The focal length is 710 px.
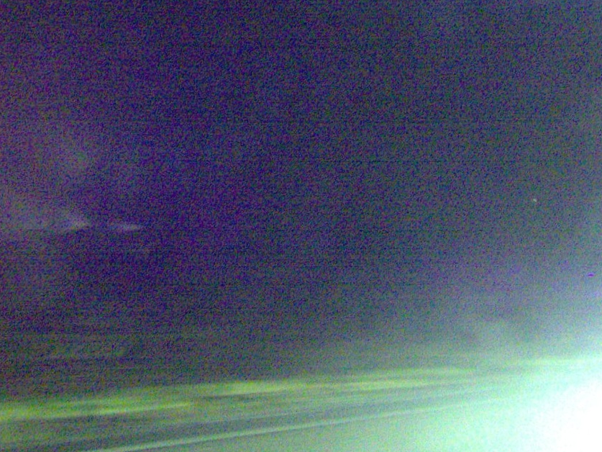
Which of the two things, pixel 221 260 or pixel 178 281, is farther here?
pixel 221 260

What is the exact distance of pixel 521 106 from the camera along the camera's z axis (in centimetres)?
1503

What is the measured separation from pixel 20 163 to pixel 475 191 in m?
8.69

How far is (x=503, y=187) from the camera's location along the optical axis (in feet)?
48.7

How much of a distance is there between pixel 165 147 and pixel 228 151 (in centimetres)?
119

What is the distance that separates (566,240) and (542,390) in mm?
9768

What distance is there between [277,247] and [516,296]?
4.70m

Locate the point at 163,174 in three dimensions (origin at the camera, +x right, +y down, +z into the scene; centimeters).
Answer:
(-259, -95, 1406)

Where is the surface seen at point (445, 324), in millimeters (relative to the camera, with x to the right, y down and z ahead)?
(2521, 1643, 12030)

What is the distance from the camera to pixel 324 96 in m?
12.6

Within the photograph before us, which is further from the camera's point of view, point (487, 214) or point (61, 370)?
point (487, 214)

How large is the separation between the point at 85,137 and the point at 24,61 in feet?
4.62

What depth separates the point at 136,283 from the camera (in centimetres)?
1068

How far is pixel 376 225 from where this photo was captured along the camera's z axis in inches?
581

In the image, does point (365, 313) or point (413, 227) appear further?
point (413, 227)

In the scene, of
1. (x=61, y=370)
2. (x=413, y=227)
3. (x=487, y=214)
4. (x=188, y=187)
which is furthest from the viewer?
(x=487, y=214)

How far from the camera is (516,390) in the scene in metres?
7.60

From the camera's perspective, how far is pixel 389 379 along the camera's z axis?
7845 millimetres

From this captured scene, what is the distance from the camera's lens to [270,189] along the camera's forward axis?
14522 millimetres

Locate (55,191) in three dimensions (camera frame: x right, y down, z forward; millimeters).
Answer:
(-4073, -551, 12436)

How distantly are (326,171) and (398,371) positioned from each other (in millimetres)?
7001

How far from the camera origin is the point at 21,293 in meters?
9.46

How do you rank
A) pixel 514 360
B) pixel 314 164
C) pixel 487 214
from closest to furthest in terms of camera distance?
pixel 514 360, pixel 314 164, pixel 487 214
